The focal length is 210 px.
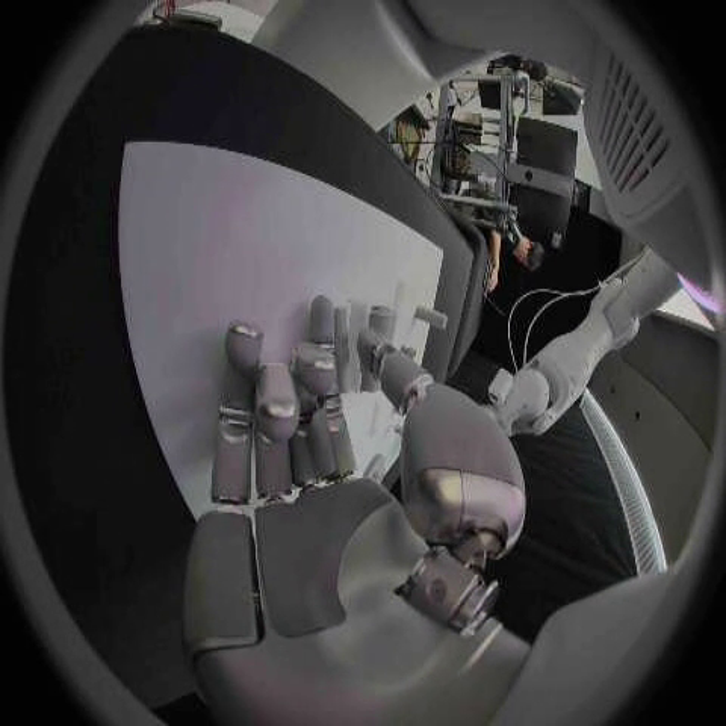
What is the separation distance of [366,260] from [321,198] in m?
0.062

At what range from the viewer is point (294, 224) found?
103mm

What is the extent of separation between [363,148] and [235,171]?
10.2 cm

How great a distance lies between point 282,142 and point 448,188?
1261mm

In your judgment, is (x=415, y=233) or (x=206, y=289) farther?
(x=415, y=233)

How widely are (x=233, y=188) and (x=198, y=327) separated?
56 millimetres

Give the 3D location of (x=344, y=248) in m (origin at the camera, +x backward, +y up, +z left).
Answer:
(-0.139, 0.066, 0.010)

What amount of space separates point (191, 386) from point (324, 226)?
11.0 centimetres

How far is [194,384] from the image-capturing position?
0.084 metres

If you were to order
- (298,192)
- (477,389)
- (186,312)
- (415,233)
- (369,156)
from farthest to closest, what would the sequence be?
(477,389), (415,233), (369,156), (298,192), (186,312)

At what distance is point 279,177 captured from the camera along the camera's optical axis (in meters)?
0.086

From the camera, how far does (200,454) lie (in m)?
0.094

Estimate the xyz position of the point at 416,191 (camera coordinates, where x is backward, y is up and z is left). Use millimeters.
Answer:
(-201, 160, -70)

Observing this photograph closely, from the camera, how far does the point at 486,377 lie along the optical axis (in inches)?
78.73

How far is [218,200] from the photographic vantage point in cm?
6.8

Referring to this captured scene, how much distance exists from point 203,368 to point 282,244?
6.8 cm

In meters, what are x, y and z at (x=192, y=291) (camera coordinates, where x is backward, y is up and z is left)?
(-0.073, 0.026, 0.075)

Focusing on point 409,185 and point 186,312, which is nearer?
point 186,312

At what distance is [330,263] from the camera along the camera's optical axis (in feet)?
0.441

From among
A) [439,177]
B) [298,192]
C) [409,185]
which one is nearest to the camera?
[298,192]

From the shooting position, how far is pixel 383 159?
0.471 ft

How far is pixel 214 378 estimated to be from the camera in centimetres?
9.3

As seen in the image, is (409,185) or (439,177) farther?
(439,177)
